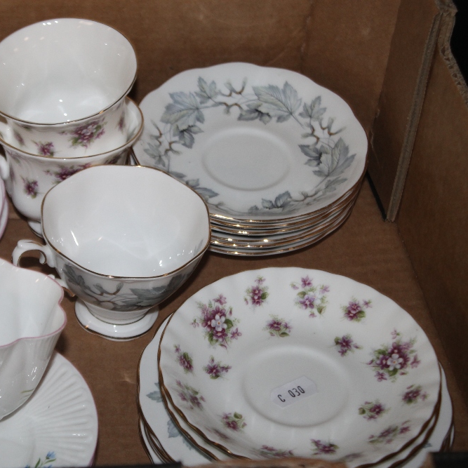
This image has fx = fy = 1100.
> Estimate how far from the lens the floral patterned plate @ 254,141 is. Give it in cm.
69.0
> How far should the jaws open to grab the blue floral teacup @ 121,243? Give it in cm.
9.5
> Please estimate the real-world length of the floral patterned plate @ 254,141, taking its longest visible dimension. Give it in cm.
14.0
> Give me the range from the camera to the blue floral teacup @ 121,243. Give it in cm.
63.7
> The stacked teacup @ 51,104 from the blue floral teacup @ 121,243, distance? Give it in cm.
10.2
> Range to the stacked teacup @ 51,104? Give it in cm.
67.4
